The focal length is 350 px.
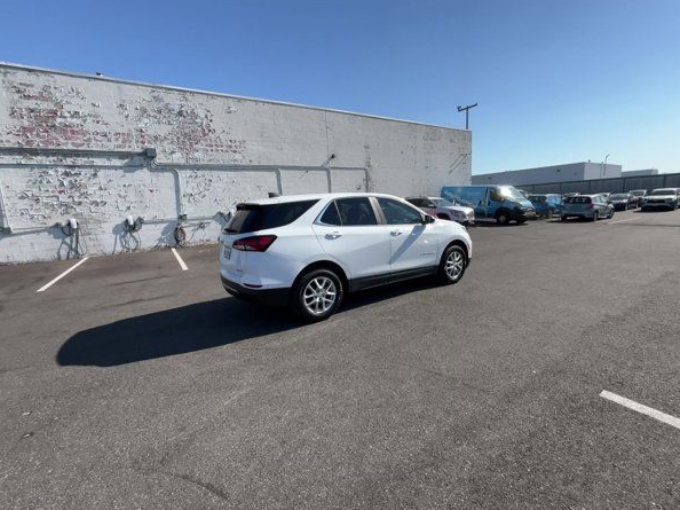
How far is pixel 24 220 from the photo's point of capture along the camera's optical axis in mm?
11077

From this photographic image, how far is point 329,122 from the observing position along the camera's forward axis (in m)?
17.1

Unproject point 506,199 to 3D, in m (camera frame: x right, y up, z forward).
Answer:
(9.00, 2.98, 18.54)

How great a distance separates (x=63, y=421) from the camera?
2.91 m

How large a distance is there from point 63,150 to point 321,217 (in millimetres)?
11247

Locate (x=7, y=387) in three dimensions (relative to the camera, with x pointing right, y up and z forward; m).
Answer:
(-3.29, -1.31, 3.48)

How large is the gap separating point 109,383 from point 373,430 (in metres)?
2.70

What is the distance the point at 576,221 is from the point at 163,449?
76.9 ft

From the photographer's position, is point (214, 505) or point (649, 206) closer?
point (214, 505)

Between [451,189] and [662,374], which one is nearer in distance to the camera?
[662,374]

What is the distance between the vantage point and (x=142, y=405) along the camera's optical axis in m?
3.10

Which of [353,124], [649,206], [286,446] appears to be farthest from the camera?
[649,206]

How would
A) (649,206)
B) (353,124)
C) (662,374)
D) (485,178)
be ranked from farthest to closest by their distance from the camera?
(485,178), (649,206), (353,124), (662,374)

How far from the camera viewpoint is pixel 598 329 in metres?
4.29

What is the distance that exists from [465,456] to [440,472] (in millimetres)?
243

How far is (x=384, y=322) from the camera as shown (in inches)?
188

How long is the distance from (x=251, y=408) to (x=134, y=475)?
915mm

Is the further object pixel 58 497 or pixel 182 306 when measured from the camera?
pixel 182 306

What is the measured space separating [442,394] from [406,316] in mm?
1945

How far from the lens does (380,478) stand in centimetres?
219

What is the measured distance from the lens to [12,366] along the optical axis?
13.0 ft

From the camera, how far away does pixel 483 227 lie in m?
18.1

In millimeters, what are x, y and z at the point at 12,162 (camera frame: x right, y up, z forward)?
(-10153, 2879, 10783)
